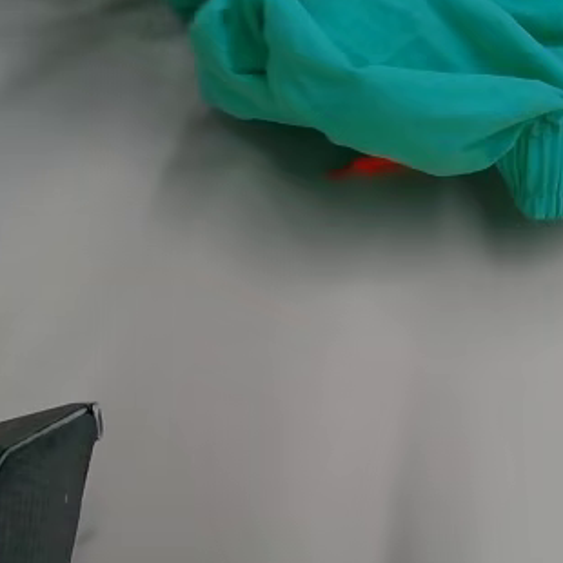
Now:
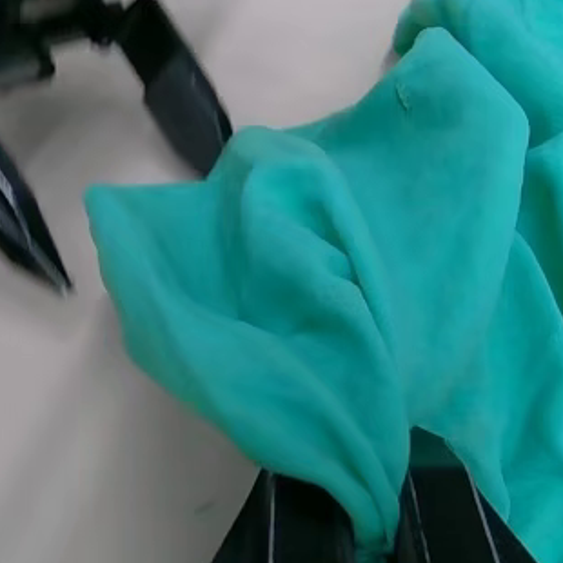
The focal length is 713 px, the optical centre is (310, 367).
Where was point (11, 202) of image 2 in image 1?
moved
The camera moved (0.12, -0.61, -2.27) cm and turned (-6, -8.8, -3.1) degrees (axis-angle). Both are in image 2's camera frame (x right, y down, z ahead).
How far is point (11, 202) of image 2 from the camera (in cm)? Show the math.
Same point in image 1: it moved, so can't triangulate
Depth by eye ≈ 18.8 cm
